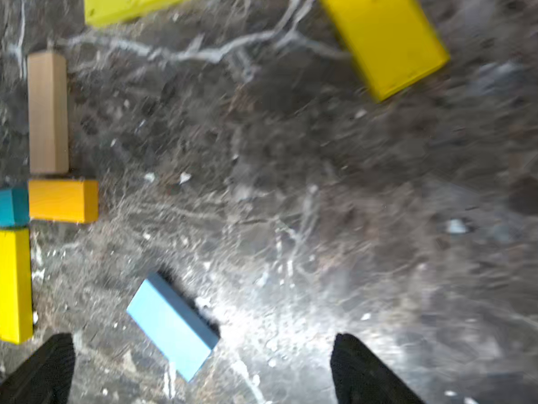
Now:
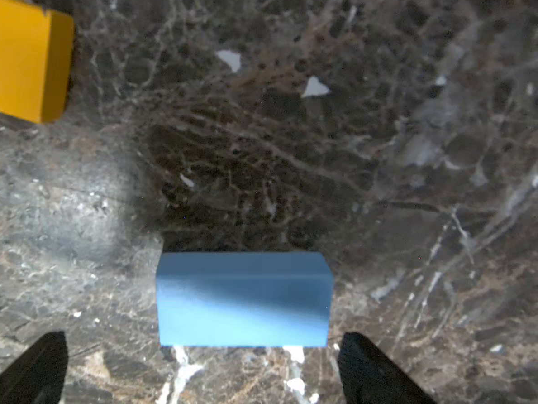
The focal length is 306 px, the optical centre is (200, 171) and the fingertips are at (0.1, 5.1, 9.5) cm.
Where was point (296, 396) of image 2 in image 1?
[244, 378]
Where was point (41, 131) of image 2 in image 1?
[92, 227]
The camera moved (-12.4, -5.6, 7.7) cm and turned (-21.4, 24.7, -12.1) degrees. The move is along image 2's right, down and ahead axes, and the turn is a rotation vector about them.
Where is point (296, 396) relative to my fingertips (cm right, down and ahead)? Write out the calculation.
Same point in image 1: (244, 378)
Lens distortion: small
With the camera's turn undone = (244, 378) rotated by (21.4, -24.7, 12.1) degrees = (83, 237)
Disparity in x = 83 - 296 = -213 px
Pixels from centre = 83 - 200 = -117 px
Depth = (focal length * move right - pixels from centre * move ahead) / disparity = (306 * (-12.4) - (-117) * 7.7) / (-213) = (-3794.4 - (-900.9)) / (-213) = -2893.5 / (-213) = 13.6 cm
Right of the camera: about 4.3 cm
Down from the camera: about 9.3 cm
From the fingertips = (right, down, depth) - fingertips = (4.3, 9.3, 13.6) - (0.1, 5.1, 9.5) = (4.2, 4.2, 4.1) cm
Between the fingers? no
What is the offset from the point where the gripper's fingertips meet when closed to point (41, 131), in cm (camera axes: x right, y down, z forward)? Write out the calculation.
Same point in image 1: (92, 227)
Lens distortion: small
With the camera's turn undone = (92, 227) rotated by (21.4, -24.7, 12.1) degrees = (-101, 59)
Disparity in x = -101 - 41 = -142 px
Pixels from centre = -101 - 200 = -301 px
Depth = (focal length * move right - pixels from centre * move ahead) / disparity = (306 * (-12.4) - (-301) * 7.7) / (-142) = (-3794.4 - (-2317.7)) / (-142) = -1476.7 / (-142) = 10.4 cm
Right of the camera = (x - centre x) * depth / focal length = (41 - 200) * 10.4 / 306 = -5.4 cm
Down from the camera = (y - centre y) * depth / focal length = (131 - 171) * 10.4 / 306 = -1.4 cm
From the fingertips = (right, down, depth) - fingertips = (-5.4, -1.4, 10.4) - (0.1, 5.1, 9.5) = (-5.5, -6.5, 0.9) cm
Between the fingers? no
